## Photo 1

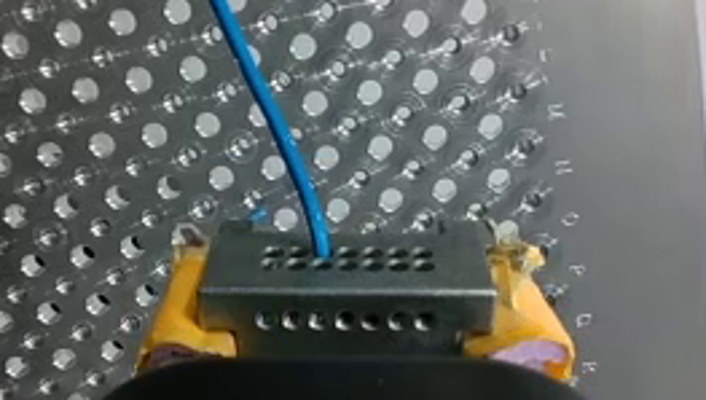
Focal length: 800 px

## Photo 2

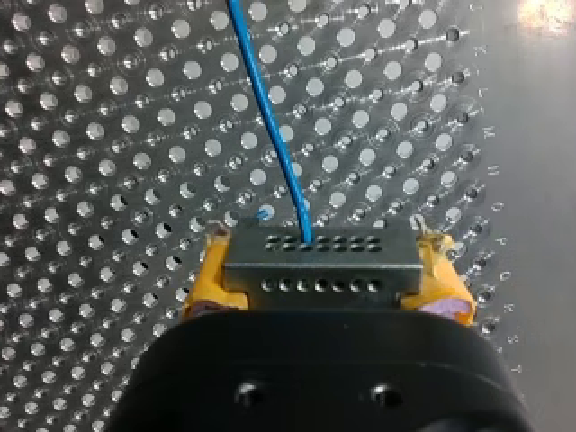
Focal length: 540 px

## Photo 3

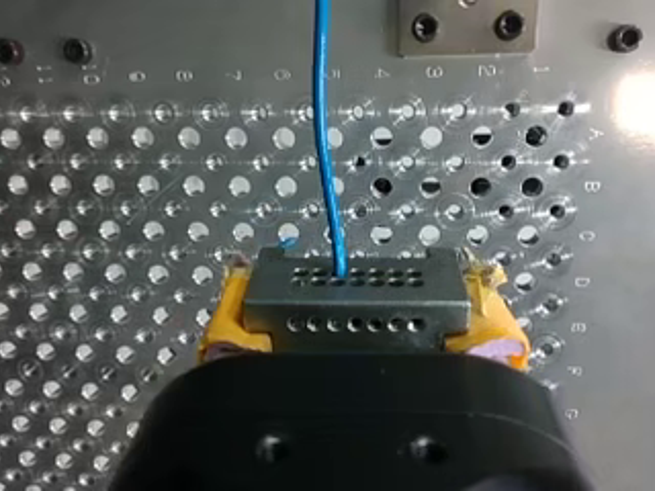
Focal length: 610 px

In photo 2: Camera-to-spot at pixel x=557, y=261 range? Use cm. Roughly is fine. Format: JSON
{"estimate_cm": 29}
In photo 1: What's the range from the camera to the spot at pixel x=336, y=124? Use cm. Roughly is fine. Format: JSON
{"estimate_cm": 29}
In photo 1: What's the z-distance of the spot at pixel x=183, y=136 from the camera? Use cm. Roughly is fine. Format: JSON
{"estimate_cm": 30}
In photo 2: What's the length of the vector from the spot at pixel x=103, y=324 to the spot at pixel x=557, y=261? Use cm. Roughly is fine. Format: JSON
{"estimate_cm": 27}
